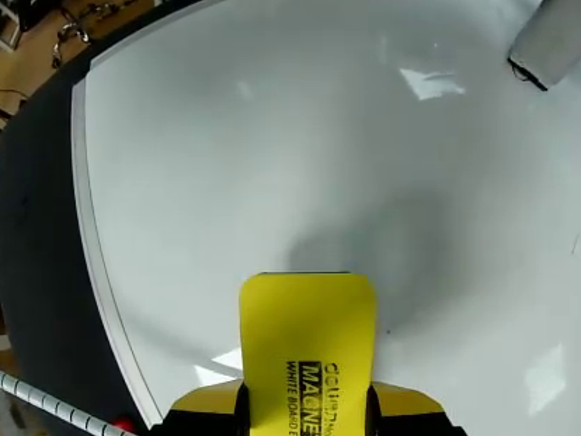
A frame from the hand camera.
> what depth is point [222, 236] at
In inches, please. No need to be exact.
That's 7 inches.
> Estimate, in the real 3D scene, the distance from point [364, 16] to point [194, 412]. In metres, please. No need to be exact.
That's roughly 0.27 metres.
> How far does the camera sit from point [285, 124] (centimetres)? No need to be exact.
18 centimetres.
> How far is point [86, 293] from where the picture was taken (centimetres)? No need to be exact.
Roughly 17 centimetres.
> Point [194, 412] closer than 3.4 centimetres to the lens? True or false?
false
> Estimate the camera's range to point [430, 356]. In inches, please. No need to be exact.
6 inches or so.
